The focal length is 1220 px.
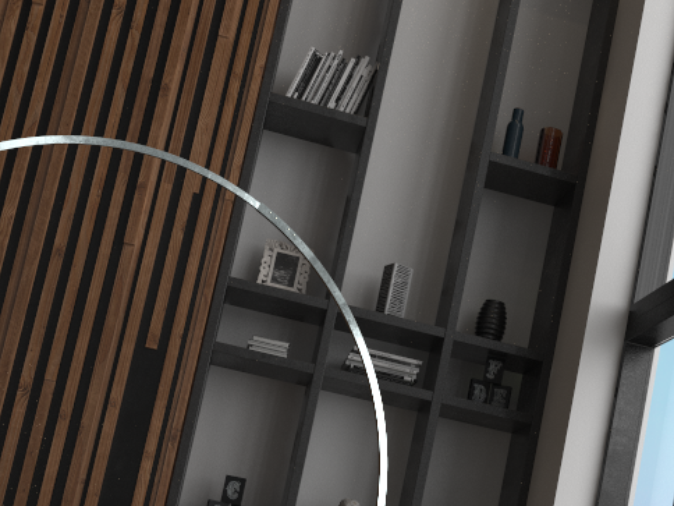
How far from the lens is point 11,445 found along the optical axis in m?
4.69

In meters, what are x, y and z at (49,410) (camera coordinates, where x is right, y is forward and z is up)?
(-1.10, 4.76, -0.61)

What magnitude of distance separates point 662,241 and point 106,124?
2268mm

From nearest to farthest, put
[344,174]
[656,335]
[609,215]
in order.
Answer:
1. [656,335]
2. [609,215]
3. [344,174]

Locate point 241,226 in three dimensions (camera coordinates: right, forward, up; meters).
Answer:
(-0.41, 5.51, 0.11)

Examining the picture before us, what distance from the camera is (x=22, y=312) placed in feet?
15.8

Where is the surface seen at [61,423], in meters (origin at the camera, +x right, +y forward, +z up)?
(-1.05, 4.73, -0.65)

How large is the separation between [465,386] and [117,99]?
6.24ft

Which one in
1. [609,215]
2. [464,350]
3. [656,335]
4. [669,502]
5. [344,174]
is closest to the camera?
[669,502]

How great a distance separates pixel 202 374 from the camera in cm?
501

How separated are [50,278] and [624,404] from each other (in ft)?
7.51

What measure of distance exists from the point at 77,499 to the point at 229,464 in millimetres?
788

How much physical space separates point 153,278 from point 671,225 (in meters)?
2.09

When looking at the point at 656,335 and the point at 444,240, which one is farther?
the point at 444,240

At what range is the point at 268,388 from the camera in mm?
5365

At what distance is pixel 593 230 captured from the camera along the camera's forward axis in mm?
5079

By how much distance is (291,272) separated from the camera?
5371 mm

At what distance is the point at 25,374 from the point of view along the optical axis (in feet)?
15.7

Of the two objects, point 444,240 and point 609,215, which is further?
point 444,240

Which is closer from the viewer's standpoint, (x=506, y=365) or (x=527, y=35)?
(x=506, y=365)

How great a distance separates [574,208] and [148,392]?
2.01 meters

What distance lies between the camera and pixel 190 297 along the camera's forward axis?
16.1ft

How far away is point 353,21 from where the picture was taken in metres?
5.86
